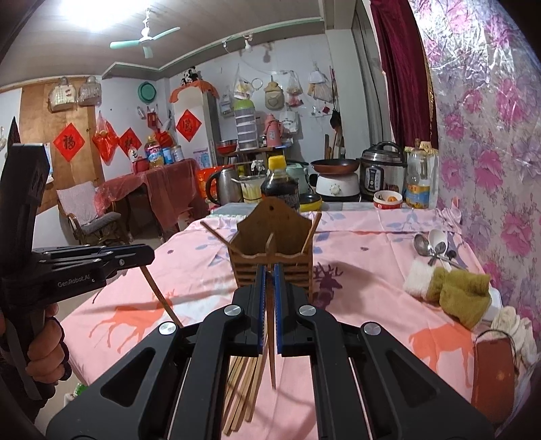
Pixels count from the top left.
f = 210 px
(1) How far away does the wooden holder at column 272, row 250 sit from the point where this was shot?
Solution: About 350 millimetres.
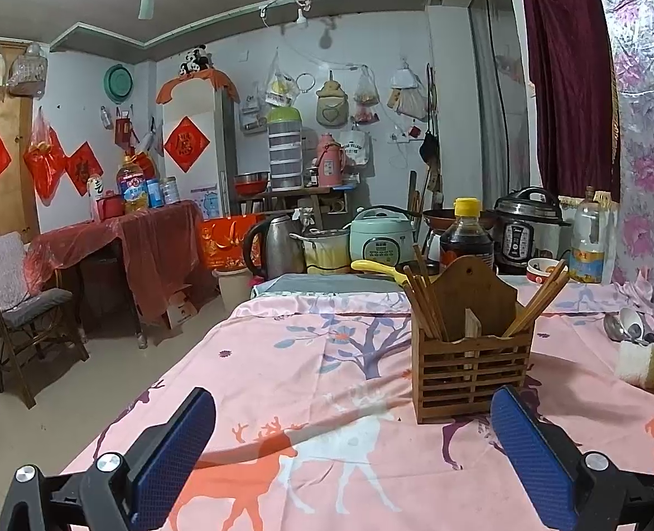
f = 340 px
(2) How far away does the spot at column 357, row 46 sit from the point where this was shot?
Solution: About 2302 millimetres.
